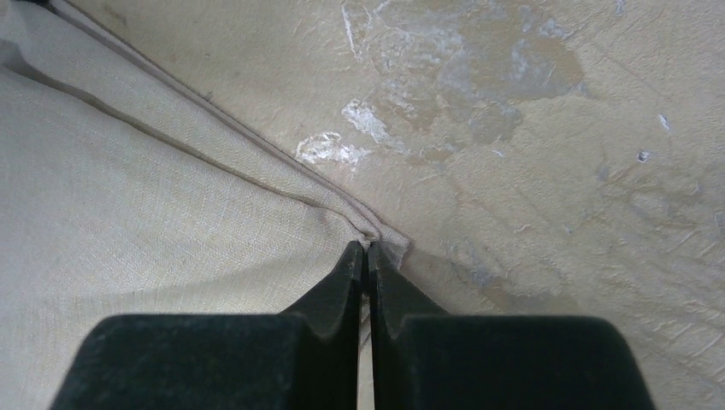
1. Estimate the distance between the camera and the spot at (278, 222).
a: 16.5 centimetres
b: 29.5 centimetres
a
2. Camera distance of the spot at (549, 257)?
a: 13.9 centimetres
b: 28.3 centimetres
a
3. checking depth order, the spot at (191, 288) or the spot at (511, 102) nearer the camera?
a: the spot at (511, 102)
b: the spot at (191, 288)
a
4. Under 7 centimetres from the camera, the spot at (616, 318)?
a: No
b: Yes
a
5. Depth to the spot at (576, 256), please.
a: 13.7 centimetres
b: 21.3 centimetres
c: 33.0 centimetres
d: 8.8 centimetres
a
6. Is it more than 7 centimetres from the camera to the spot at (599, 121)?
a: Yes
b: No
a
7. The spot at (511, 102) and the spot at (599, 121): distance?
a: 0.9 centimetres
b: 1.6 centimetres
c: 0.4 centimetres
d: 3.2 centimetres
d
